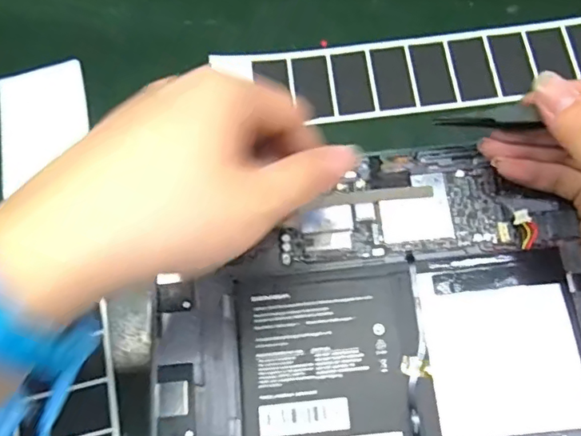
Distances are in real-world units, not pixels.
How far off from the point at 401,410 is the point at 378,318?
0.05 meters

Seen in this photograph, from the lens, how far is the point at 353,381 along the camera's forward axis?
0.917ft

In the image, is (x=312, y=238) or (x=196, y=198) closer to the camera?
(x=196, y=198)

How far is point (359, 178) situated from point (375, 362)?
102 mm

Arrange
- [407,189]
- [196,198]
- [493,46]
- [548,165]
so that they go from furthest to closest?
[493,46], [407,189], [548,165], [196,198]

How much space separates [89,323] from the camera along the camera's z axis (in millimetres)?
324

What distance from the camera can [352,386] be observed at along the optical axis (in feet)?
0.92

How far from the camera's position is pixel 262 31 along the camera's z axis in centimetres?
39.3

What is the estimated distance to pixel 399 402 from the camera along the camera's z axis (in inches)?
10.81

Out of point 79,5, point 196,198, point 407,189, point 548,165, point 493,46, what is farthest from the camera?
point 79,5

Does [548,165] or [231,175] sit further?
[548,165]

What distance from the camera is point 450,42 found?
37.5 cm

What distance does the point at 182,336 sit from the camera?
295mm

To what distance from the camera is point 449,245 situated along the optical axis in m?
0.30

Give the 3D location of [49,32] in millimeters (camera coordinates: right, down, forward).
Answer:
(-175, -135, 411)

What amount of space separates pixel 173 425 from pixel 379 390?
0.341 feet

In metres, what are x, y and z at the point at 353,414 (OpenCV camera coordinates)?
(0.031, 0.097, 0.275)

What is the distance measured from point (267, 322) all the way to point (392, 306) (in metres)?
0.07

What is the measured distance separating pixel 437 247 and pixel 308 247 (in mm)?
71

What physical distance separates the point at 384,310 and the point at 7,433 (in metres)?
0.18

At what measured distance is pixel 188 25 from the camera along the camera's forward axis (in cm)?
40.3

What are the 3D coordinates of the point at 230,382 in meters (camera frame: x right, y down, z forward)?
(-0.030, 0.084, 0.285)
